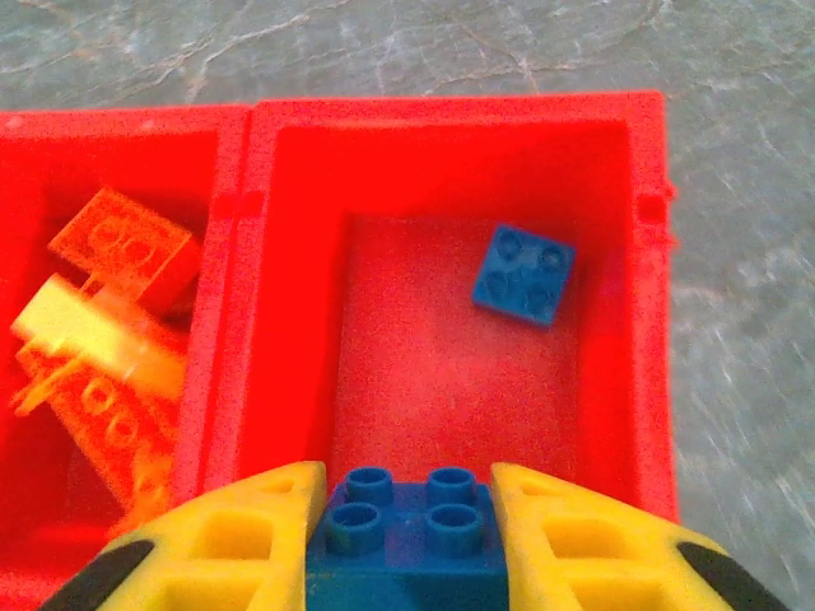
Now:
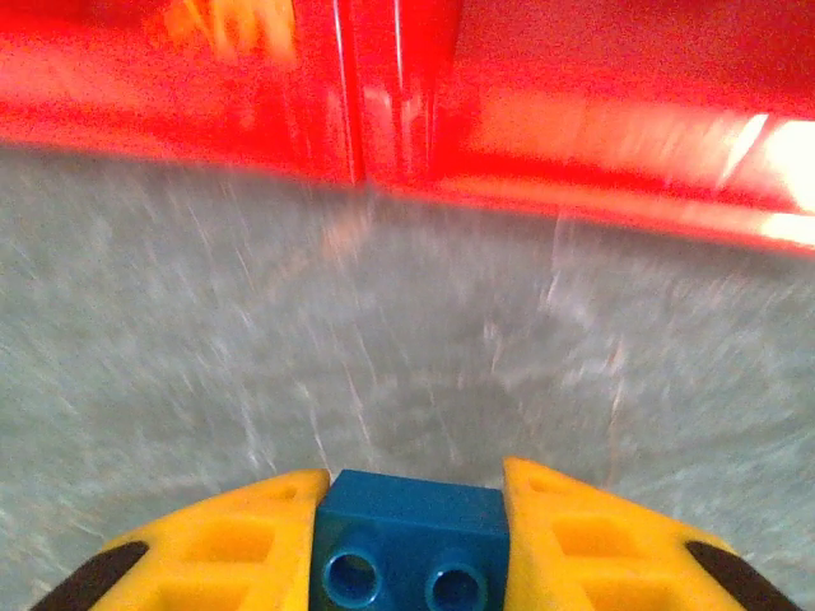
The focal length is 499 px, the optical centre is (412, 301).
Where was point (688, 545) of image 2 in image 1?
on the gripper
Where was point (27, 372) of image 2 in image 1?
out of view
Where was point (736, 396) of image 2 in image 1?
out of view
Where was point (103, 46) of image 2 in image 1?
hidden
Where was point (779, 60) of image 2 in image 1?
hidden
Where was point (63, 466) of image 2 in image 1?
out of view
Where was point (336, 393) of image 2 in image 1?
out of view
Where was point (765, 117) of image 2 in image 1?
out of view
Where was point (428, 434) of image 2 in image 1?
out of view
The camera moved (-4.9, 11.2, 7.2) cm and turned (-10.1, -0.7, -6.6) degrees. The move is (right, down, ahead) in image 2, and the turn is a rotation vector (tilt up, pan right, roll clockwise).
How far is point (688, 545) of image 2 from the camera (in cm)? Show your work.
In image 1: it moves with the camera, so can't triangulate
Estimated depth ≈ 6.3 cm
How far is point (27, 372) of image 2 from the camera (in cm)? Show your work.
In image 1: out of view, so can't triangulate
Estimated depth ≈ 16.5 cm
